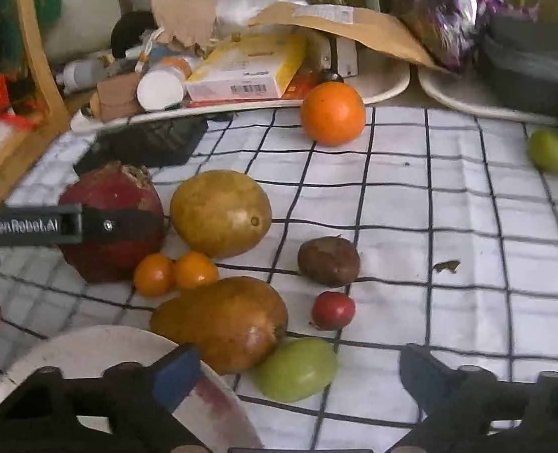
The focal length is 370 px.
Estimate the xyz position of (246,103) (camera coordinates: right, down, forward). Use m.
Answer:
(-0.032, -0.118, 0.346)

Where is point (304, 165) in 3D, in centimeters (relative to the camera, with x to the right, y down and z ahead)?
(1.9, -4.7, 28.6)

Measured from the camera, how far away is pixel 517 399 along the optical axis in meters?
0.07

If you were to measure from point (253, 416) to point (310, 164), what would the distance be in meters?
0.19

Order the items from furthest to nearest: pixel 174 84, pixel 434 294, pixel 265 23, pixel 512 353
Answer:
pixel 174 84
pixel 265 23
pixel 434 294
pixel 512 353

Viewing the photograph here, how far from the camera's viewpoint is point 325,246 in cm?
20.4

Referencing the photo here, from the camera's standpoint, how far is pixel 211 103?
38.2 centimetres

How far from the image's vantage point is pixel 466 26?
285mm

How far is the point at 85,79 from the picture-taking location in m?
0.79

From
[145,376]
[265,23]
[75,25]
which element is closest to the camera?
[145,376]

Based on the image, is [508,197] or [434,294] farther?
[508,197]

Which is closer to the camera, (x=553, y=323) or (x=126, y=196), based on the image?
(x=553, y=323)

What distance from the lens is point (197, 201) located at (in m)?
0.21

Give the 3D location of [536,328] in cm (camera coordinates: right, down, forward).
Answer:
(13.6, 5.1, 15.8)

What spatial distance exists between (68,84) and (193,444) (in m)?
0.98

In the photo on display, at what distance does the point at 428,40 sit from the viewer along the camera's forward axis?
31.1 centimetres

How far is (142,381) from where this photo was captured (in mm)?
84

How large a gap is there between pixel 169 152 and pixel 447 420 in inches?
12.57

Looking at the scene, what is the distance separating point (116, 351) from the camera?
6.99 inches

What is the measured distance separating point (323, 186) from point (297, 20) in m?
0.16

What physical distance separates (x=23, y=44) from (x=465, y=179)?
91.0 centimetres

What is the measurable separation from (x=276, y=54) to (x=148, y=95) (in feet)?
0.47

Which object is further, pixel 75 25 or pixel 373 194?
pixel 75 25
